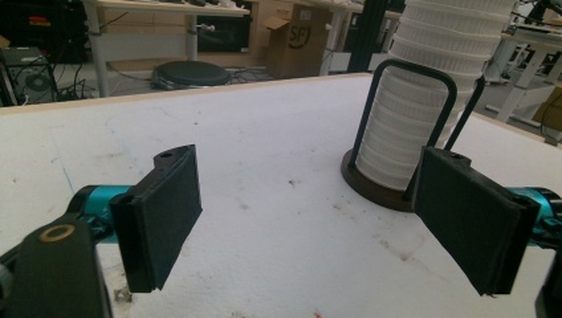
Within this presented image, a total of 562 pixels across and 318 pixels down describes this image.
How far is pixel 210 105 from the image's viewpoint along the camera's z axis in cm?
42.0

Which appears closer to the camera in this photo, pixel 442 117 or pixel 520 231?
pixel 520 231

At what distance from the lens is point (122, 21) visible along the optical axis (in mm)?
1802

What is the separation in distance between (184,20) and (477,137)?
2.023 meters

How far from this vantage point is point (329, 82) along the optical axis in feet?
2.021

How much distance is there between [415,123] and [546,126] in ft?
11.782

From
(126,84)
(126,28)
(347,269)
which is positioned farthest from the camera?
(126,84)

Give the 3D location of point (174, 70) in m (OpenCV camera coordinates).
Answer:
(-0.445, -0.366, 1.193)

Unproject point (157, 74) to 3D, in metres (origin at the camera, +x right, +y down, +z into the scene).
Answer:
(-0.507, -0.343, 1.171)

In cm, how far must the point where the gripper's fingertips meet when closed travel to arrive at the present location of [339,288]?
11.7

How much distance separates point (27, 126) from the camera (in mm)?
301

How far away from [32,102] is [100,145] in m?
1.421

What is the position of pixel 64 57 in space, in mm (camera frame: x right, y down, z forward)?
(-1636, -763, 2150)

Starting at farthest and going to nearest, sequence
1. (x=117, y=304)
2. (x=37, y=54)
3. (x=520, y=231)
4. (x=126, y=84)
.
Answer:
(x=126, y=84) > (x=37, y=54) > (x=117, y=304) > (x=520, y=231)

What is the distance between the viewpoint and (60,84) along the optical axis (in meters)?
1.852

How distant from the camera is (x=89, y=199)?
0.074 m

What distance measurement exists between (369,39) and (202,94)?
4.136 feet

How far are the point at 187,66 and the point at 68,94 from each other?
37.82 inches

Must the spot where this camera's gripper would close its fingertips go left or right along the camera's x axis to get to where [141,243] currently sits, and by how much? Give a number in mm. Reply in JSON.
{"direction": "left", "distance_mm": 42}

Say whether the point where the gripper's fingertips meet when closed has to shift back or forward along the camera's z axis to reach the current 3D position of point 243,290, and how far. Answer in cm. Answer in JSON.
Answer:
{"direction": "forward", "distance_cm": 6.8}

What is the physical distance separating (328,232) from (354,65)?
1463 millimetres

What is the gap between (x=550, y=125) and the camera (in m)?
2.784

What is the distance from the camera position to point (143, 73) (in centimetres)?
220.8

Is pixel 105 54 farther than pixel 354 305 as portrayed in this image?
Yes

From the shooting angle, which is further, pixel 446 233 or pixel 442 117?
pixel 442 117

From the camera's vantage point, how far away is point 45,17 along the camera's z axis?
2016 millimetres

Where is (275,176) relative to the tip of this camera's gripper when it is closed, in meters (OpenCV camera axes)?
(-0.016, 0.011, 0.178)
